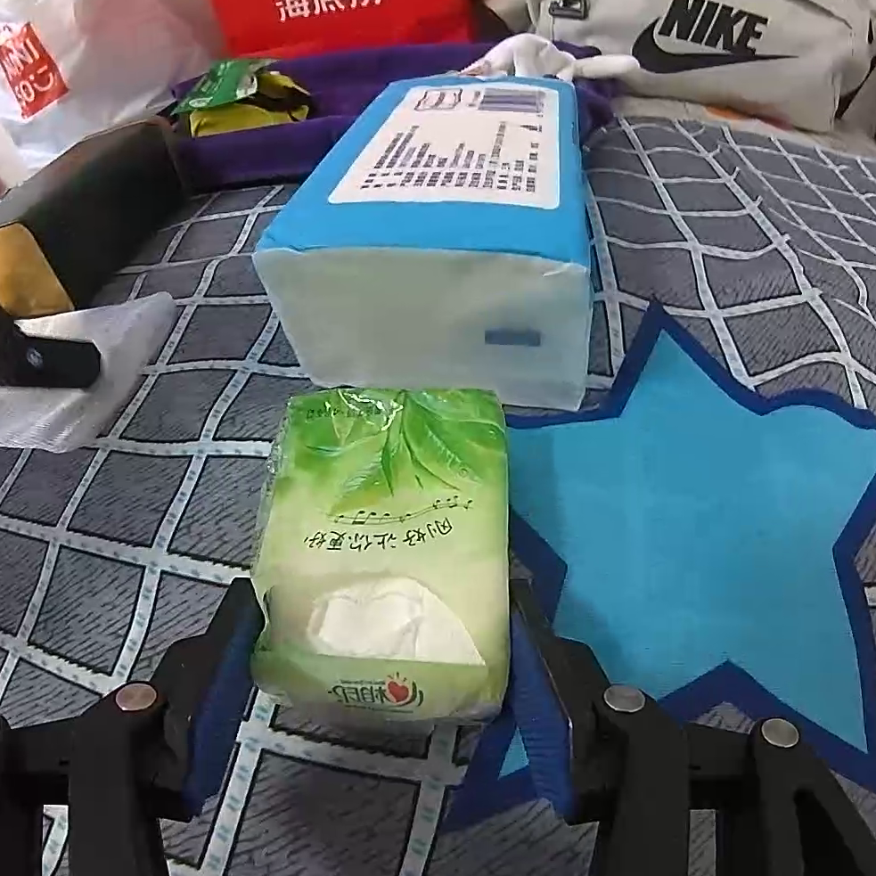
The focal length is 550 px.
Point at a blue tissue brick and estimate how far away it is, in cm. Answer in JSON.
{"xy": [443, 237], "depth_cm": 12.7}
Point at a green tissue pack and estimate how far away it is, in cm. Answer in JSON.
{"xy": [385, 551], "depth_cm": 11.3}
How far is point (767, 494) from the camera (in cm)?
12.2
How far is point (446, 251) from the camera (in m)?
0.125
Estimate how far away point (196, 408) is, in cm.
18.3
